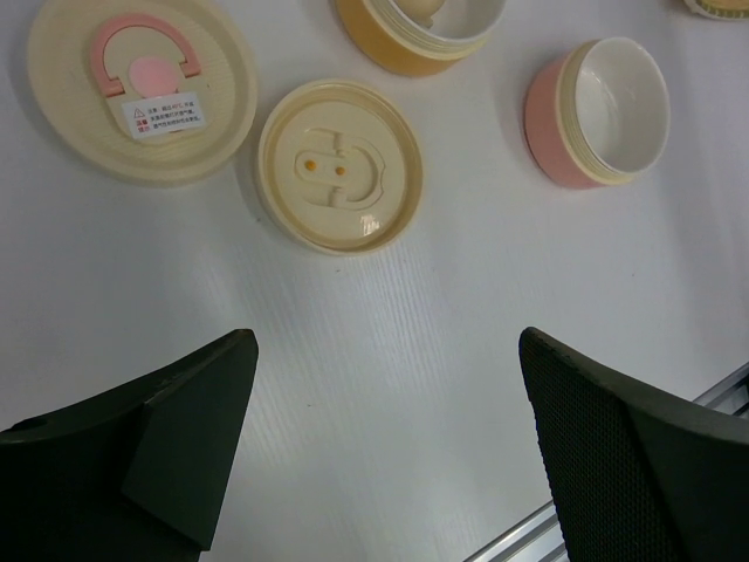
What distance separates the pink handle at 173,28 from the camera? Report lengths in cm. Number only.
25.6

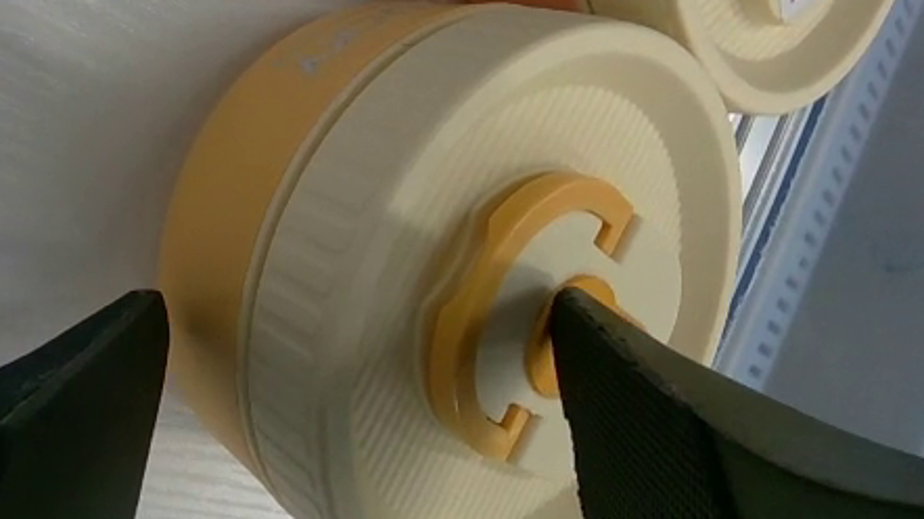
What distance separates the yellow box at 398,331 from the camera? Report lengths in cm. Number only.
12.8

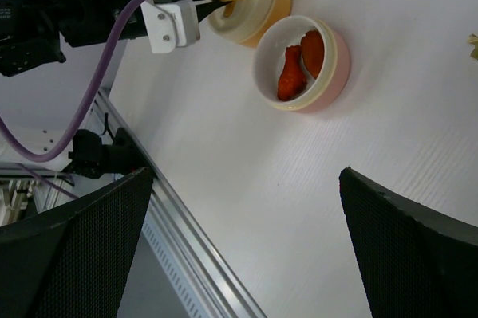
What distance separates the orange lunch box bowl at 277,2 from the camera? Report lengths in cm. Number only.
42.1

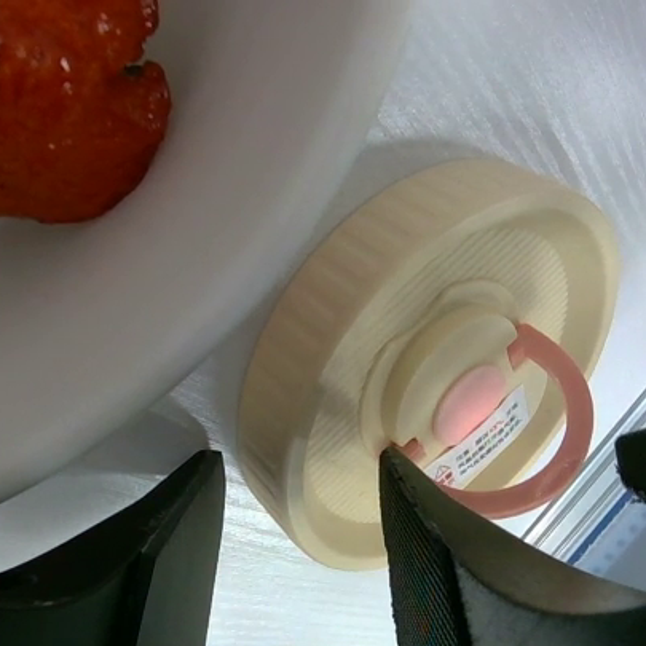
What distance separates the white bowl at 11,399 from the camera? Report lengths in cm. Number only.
6.7

